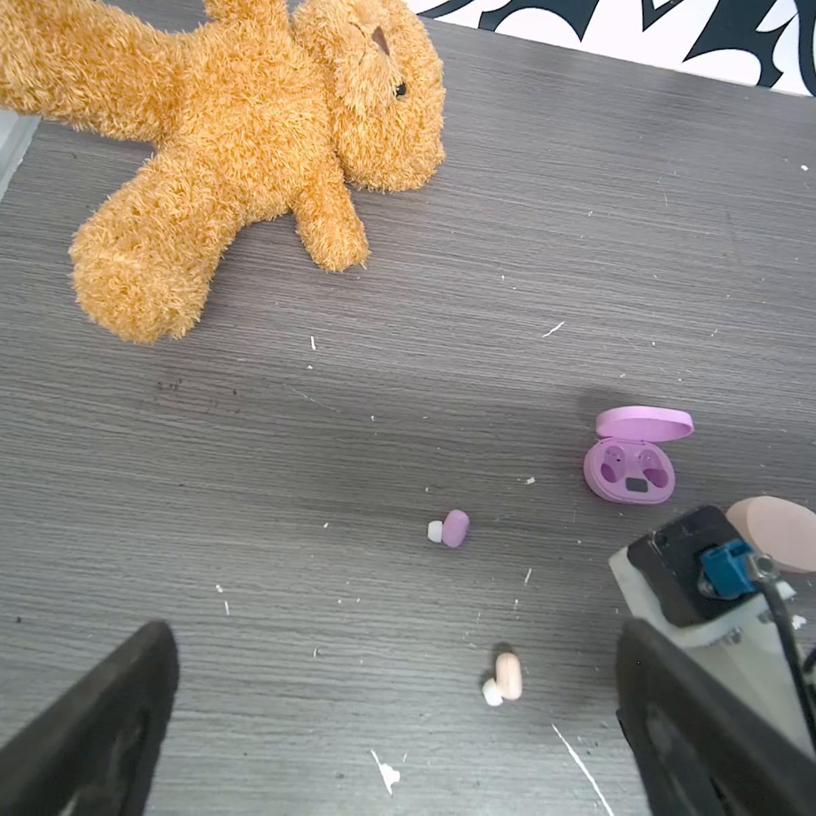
Going by the picture alone, is the case at (x=633, y=460) up or down from the peach earbud at (x=505, y=677)? Select one.
[A] up
[B] down
A
If the fingers spread to 10 centimeters, is the case at (x=633, y=460) narrow enough for them?
[A] Yes
[B] No
A
In the photo, does the peach earbud at (x=505, y=677) lie right or left of the case at (x=633, y=460)?
[A] left
[B] right
A
